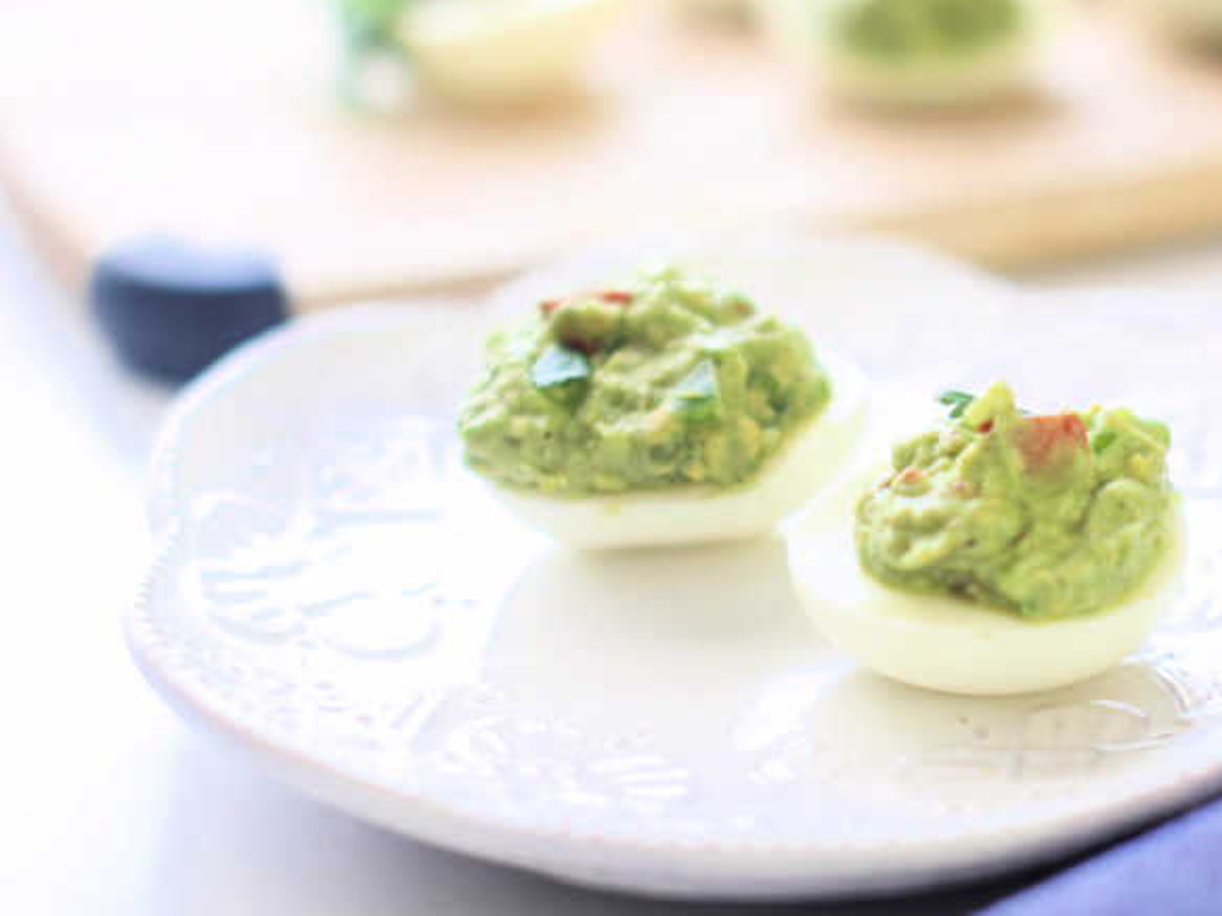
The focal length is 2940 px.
Teleop here, how wide is the deviled egg at pixel (657, 413) so I can set the jaws in centimeters? Leave out the unit.
3.8
I need the length of the deviled egg at pixel (657, 413). Measure in centimeters. Leave out the unit.
5.7
What is the depth value of the deviled egg at pixel (657, 413) in centimeters? Leave out the unit.
40.9
